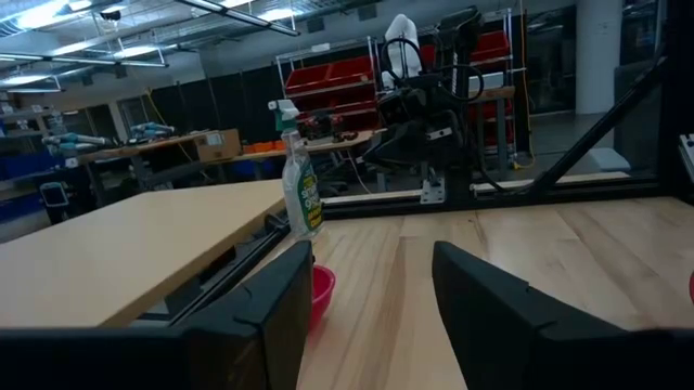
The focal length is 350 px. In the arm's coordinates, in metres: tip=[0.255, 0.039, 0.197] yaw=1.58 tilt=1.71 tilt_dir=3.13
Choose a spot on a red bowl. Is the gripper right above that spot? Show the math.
Red bowl: pixel (323, 276)
Spot straight below the gripper: below the picture
Offset right in the picture ≈ -0.067 m
Offset up in the picture ≈ 0.317 m
Picture right, in the arm's axes = (cos(yaw), sin(yaw)) = (cos(1.58), sin(1.58)) = (-0.009, 1.000)
Picture up, in the arm's axes = (-sin(yaw), cos(yaw)) = (-1.000, -0.009)
Move = offset right × picture right + offset up × picture up = -0.067 × (-0.009, 1.000) + 0.317 × (-1.000, -0.009) = (-0.316, -0.070) m
Target = tip + move = (0.255, 0.039) + (-0.316, -0.070) = (-0.061, -0.031) m
Length of the move = √((-0.316)² + (-0.070)²) = 0.324 m
Lined up (within 0.02 m)? 0.324 ≥ 0.02, so no
